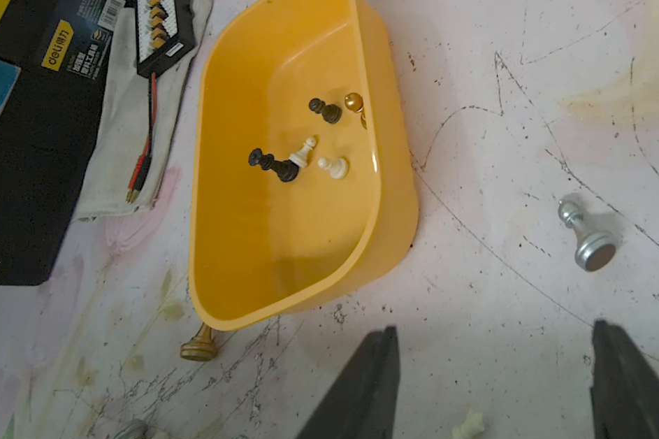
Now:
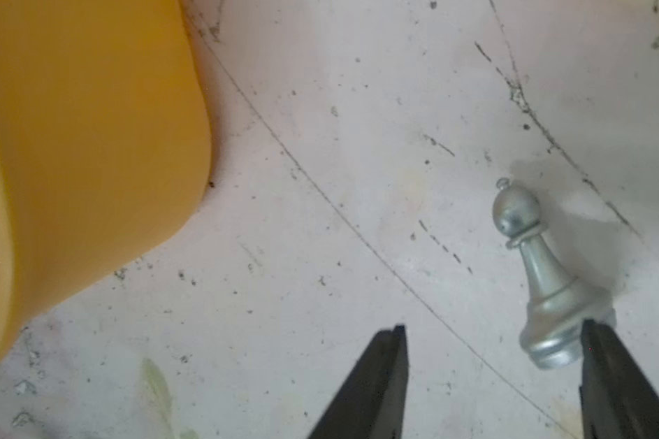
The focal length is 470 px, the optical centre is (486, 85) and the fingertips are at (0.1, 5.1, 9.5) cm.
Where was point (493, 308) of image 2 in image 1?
[562, 274]
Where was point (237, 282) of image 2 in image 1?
[420, 302]
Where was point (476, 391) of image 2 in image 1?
[558, 327]
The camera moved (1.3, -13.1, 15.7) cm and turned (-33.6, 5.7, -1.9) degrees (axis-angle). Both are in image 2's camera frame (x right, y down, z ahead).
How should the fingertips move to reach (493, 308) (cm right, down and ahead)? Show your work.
In image 1: (562, 274)
Lens distortion: small
Corrected for the turn = (562, 274) rotated by (33.6, -5.7, 1.9) degrees = (509, -11)
Disparity in y = -11 - 308 = -319 px
Pixels from centre = -11 - 85 = -96 px
Depth = (focal length × move down - pixels from centre × move ahead) / disparity = (470 × (-13.1) - (-96) × 15.7) / (-319) = (-6157 - (-1507.2)) / (-319) = -4649.8 / (-319) = 14.6 cm
Right of the camera ≈ 0.2 cm
Down from the camera ≈ 6.5 cm
From the fingertips = (right, down, depth) - fingertips = (0.2, 6.5, 14.6) - (0.1, 5.1, 9.5) = (0.1, 1.4, 5.1) cm
Between the fingers? no
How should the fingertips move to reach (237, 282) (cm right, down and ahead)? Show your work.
In image 1: (420, 302)
Lens distortion: small
Corrected for the turn = (420, 302) rotated by (33.6, -5.7, 1.9) degrees = (375, 10)
Disparity in y = 10 - 282 = -272 px
Pixels from centre = 10 - 85 = -75 px
Depth = (focal length × move down - pixels from centre × move ahead) / disparity = (470 × (-13.1) - (-75) × 15.7) / (-272) = (-6157 - (-1177.5)) / (-272) = -4979.5 / (-272) = 18.3 cm
Right of the camera ≈ -9.7 cm
Down from the camera ≈ 7.2 cm
From the fingertips = (right, down, depth) - fingertips = (-9.7, 7.2, 18.3) - (0.1, 5.1, 9.5) = (-9.8, 2.1, 8.8) cm
Between the fingers? no
